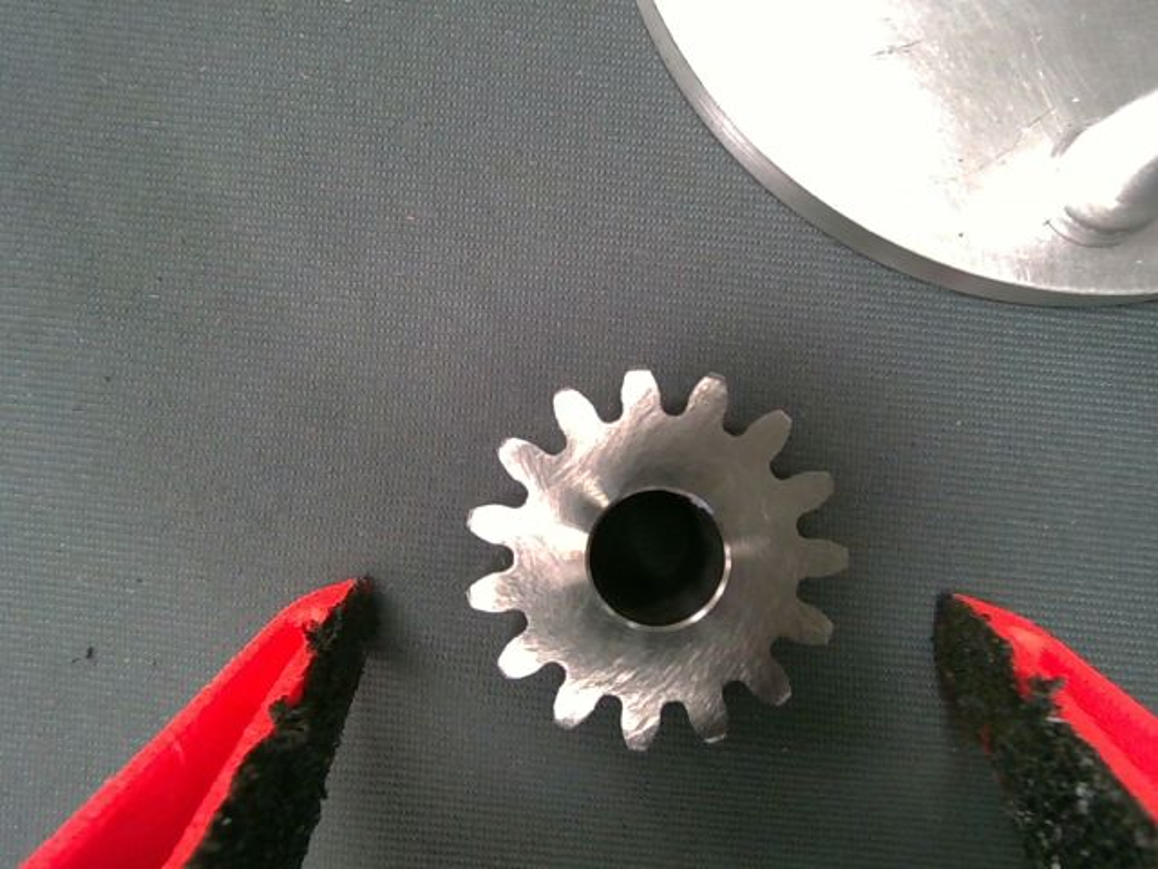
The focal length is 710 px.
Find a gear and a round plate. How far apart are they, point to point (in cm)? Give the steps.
Gear: at (657, 544), depth ≈ 9.7 cm
Round plate: at (911, 125), depth ≈ 9.3 cm
Gap across the image ≈ 6.6 cm
Depth gap = 9.7 - 9.3 = 0.4 cm
Straight-line distance = sqrt(gap across the image^2 + depth gap^2) = sqrt(6.6^2 + 0.4^2) = 6.6 cm
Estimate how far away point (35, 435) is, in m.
0.10
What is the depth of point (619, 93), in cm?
9.9
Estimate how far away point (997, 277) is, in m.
0.09
